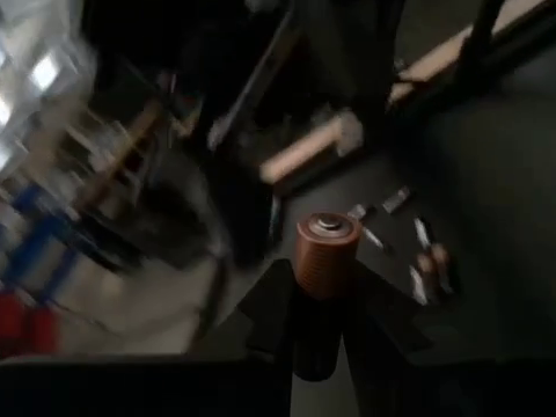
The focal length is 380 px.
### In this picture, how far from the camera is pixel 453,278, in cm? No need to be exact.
About 37 centimetres

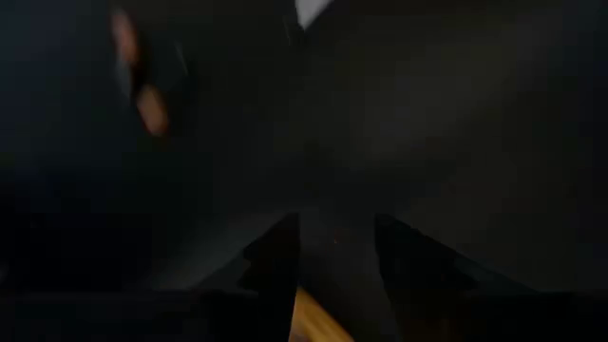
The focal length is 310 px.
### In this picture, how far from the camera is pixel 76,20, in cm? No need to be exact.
About 23 centimetres

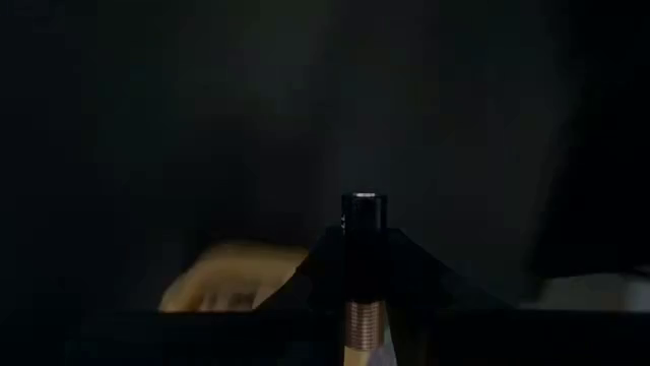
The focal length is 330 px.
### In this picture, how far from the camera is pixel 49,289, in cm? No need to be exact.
About 19 centimetres

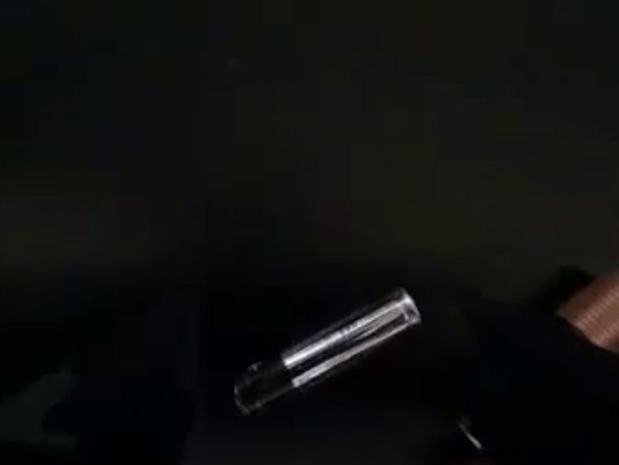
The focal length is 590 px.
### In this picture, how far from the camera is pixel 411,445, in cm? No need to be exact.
About 14 centimetres

